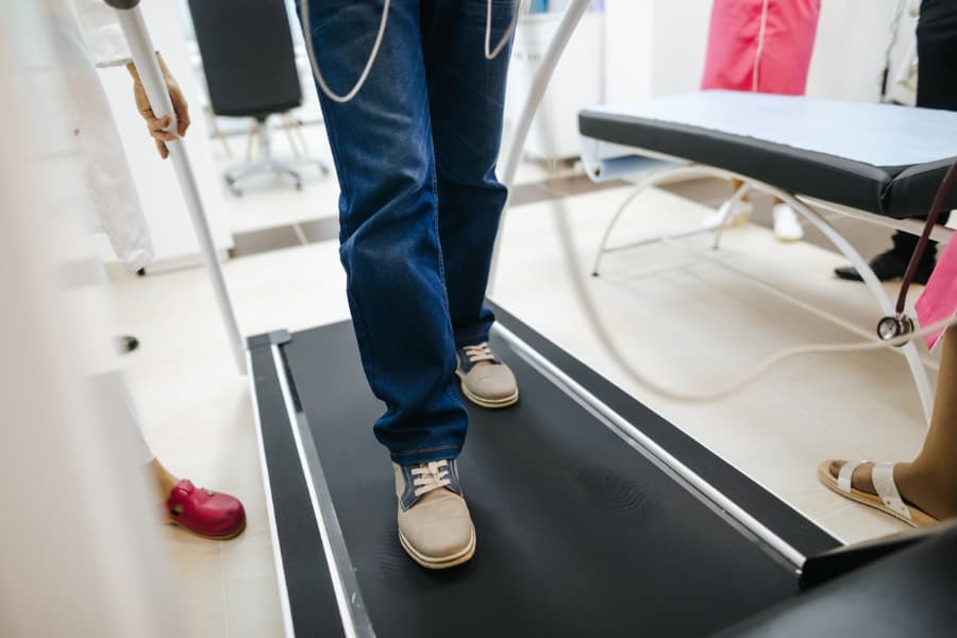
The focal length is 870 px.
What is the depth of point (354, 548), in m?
1.26
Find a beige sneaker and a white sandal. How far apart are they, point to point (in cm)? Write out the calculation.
Beige sneaker: at (434, 515), depth ≈ 123.7 cm
White sandal: at (880, 487), depth ≈ 136.3 cm
Difference in the image plane ≈ 69.4 cm
Depth difference = 136.3 − 123.7 = 12.6 cm
Total distance = √(difference in the image plane² + depth difference²) = √(69.4² + 12.6²) = 70.5 cm
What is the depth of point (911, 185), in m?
1.31
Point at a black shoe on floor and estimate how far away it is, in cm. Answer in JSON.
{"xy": [889, 268], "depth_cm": 212.0}
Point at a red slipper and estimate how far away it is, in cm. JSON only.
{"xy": [205, 511], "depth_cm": 141.5}
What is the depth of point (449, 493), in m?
1.26
